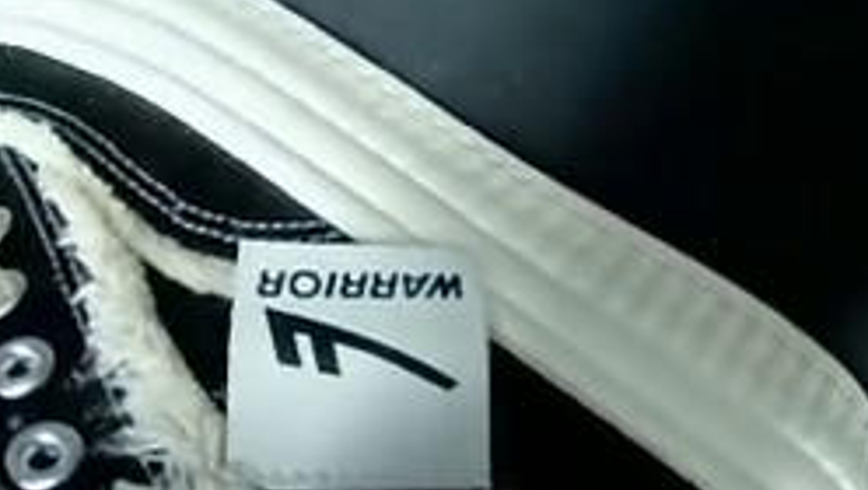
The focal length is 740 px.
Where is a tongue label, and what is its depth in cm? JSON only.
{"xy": [358, 341], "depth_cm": 10.0}
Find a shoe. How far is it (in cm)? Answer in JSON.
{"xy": [124, 113], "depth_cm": 12.6}
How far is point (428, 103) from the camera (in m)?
0.130
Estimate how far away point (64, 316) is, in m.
0.109
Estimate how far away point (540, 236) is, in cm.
10.9
